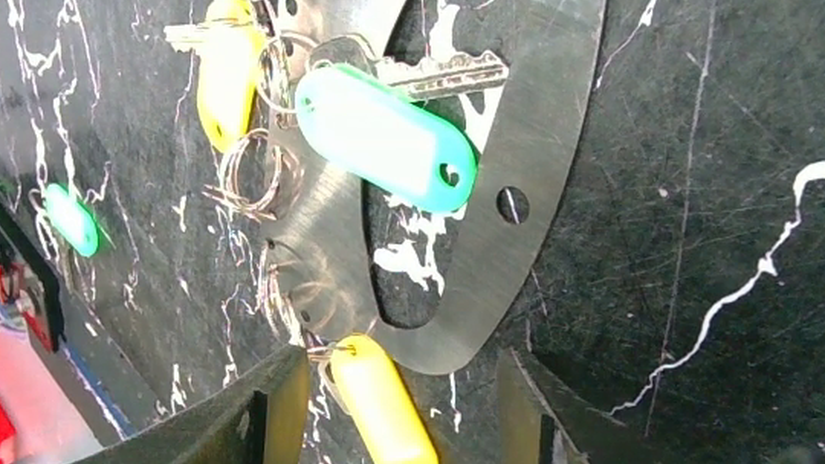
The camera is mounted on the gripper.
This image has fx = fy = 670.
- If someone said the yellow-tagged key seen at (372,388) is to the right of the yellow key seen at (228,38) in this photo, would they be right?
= yes
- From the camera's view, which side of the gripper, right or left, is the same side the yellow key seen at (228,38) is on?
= left
